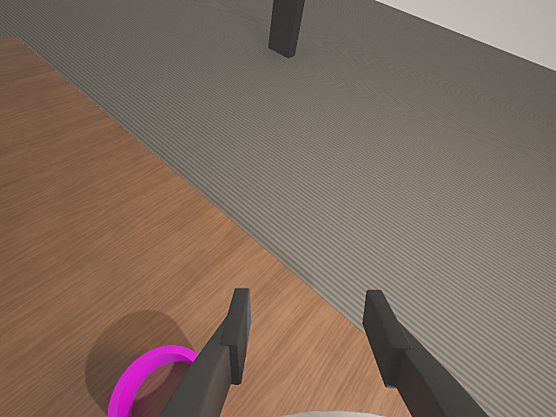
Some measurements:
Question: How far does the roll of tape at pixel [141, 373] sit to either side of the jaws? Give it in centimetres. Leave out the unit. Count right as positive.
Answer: -15.7

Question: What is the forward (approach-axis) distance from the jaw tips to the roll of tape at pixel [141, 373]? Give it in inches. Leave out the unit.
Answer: 4.3

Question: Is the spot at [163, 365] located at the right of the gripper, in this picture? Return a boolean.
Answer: False

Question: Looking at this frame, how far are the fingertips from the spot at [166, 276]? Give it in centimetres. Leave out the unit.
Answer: 31.1

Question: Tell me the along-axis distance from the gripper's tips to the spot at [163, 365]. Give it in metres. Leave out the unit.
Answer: 0.134

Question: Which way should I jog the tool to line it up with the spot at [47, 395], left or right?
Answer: left

